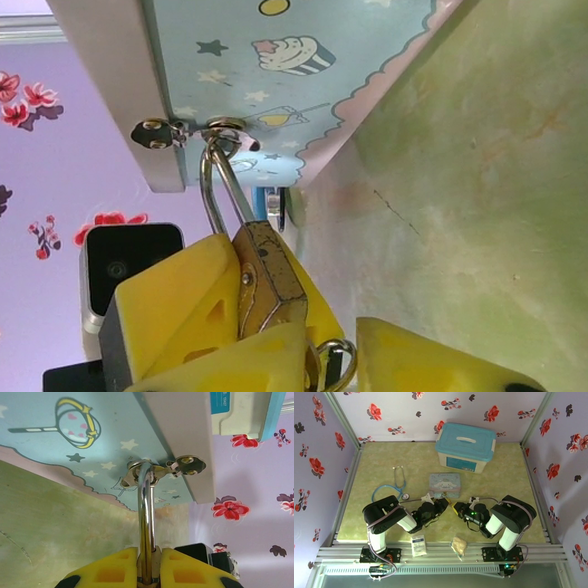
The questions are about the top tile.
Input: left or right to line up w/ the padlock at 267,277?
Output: I'm going with left.
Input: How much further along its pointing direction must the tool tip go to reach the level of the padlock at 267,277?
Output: 1.2 centimetres ahead.
